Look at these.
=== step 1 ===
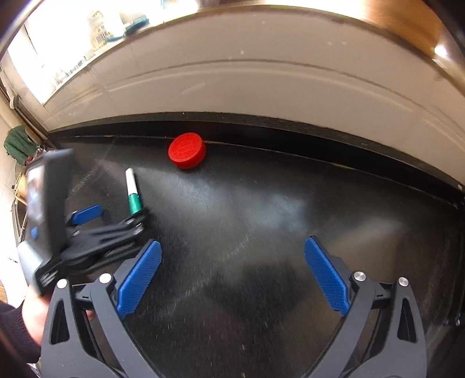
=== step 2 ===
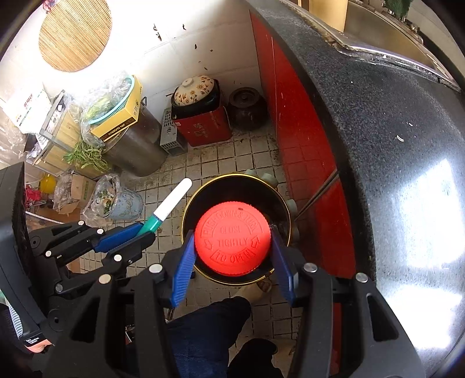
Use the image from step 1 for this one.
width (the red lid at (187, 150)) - 49 millimetres.
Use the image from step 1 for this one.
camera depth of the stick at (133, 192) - 209 millimetres.
